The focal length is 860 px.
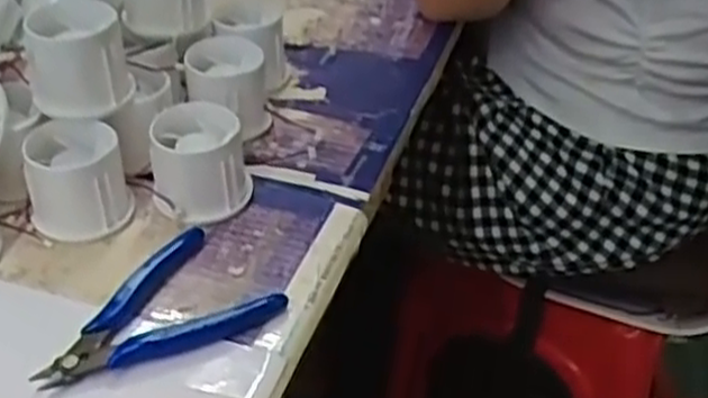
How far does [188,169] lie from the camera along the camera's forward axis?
48.5cm

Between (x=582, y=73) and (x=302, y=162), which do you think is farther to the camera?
(x=582, y=73)

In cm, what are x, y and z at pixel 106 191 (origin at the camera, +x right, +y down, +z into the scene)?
(-13.8, -0.4, 47.7)

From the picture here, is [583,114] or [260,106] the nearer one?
[260,106]

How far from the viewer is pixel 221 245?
0.486 meters

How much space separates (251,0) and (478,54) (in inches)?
9.72

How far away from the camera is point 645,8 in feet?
2.241

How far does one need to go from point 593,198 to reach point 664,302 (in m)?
0.135

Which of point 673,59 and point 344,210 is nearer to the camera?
point 344,210

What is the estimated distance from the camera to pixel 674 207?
2.481 ft

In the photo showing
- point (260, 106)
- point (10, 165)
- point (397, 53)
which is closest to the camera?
point (10, 165)

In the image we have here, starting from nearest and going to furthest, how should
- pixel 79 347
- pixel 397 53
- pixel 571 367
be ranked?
pixel 79 347
pixel 397 53
pixel 571 367

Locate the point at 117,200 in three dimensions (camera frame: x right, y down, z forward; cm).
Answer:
(-13.5, 0.1, 48.8)

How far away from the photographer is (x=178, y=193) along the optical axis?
0.493 m

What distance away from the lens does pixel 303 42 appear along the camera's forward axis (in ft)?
2.266

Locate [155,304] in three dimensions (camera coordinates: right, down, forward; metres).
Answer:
(-0.104, 0.055, 0.451)

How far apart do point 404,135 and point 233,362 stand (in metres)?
0.236

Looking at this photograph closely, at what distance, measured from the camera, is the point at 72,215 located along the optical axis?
476mm

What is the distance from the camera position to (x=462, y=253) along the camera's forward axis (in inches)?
32.30

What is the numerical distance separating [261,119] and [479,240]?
0.287 metres

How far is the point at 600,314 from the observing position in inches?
32.51

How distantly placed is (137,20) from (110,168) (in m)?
0.135

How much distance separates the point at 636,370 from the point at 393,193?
35.9 centimetres
